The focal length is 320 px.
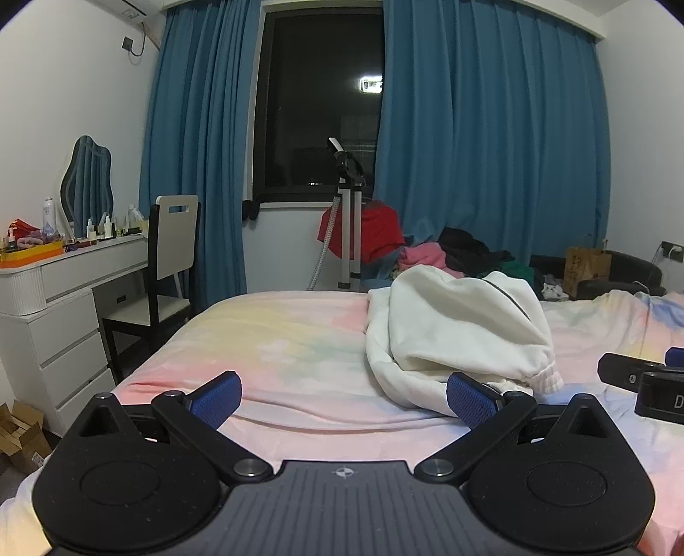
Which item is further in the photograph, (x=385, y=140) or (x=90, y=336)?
(x=385, y=140)

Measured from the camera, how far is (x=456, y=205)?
1.769 meters

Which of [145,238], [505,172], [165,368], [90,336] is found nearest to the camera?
[165,368]

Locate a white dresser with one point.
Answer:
[64,291]

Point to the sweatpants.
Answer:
(457, 325)

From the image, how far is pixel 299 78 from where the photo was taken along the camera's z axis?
1.715 m

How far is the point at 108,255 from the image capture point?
1.087 m

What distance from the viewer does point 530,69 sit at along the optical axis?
56.27 inches

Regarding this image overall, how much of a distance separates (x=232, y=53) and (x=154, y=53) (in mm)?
620

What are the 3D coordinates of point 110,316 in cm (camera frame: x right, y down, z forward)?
(-117.7, 12.4, 130.1)

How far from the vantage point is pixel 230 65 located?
1.532m

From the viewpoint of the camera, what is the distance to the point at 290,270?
6.455 feet

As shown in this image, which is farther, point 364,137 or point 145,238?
point 364,137

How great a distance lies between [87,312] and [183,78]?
5.230 ft

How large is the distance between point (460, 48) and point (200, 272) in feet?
7.153

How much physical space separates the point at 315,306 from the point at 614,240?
2.128 metres

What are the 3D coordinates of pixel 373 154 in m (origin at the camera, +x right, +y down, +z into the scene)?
(0.181, -0.823, 1.788)

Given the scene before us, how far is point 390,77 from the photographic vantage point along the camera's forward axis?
5.030ft

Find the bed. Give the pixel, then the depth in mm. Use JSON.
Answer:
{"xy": [278, 342], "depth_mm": 571}

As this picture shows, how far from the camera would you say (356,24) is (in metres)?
1.552
